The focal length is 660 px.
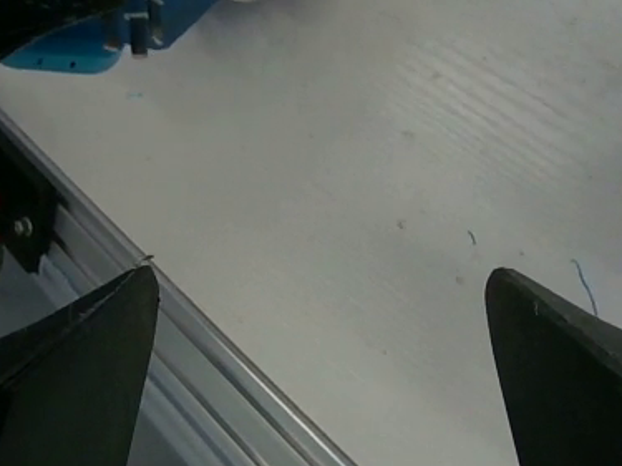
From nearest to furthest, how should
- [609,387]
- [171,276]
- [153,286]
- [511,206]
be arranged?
[609,387]
[153,286]
[511,206]
[171,276]

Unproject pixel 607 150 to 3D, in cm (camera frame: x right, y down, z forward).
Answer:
(9.4, -2.6, 20.3)

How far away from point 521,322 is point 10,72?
1.430ft

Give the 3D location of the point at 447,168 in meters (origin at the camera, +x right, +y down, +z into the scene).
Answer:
(0.051, -0.024, 0.242)

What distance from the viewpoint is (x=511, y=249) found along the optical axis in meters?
0.231

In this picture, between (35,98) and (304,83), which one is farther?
(35,98)

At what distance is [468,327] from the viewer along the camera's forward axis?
24.8 centimetres

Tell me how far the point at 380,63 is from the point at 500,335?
0.145 meters

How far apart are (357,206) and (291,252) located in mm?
47

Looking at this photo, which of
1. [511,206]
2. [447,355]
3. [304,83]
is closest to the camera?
[511,206]

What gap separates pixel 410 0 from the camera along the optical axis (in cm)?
23.9

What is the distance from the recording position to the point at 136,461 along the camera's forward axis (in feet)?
1.395

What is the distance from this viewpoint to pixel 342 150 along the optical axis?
0.897 ft

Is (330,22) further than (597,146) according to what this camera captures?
Yes

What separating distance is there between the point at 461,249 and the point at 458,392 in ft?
0.189

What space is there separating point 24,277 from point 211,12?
0.919 feet

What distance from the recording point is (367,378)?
28.8 centimetres

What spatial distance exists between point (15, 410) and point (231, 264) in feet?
0.820

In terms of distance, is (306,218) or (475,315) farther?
(306,218)

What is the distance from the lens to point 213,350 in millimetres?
354

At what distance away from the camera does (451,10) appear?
22.9 cm

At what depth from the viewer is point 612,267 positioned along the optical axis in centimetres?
20.8

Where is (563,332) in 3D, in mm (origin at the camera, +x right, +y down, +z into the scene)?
(40, 16, 103)
